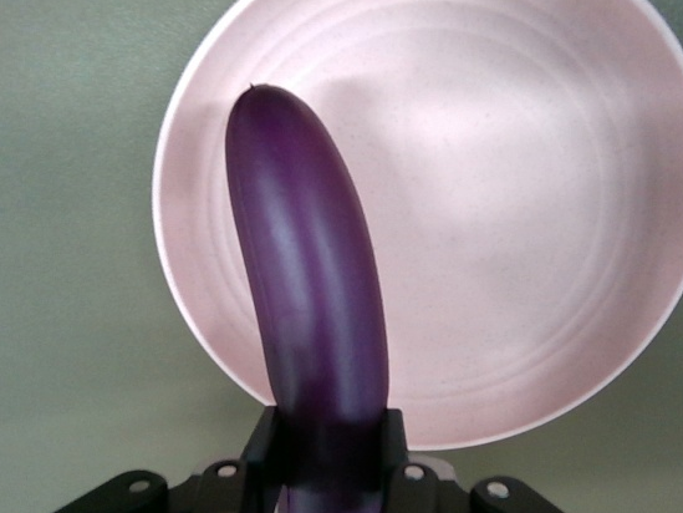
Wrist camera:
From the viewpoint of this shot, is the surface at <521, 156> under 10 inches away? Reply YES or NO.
YES
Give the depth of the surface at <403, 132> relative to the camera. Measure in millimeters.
177 millimeters
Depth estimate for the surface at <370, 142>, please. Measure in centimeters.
17.9 centimeters
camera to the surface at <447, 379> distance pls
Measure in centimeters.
21.2 centimeters
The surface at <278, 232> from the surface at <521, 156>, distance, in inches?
4.0 inches
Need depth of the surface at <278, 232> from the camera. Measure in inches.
5.0 inches
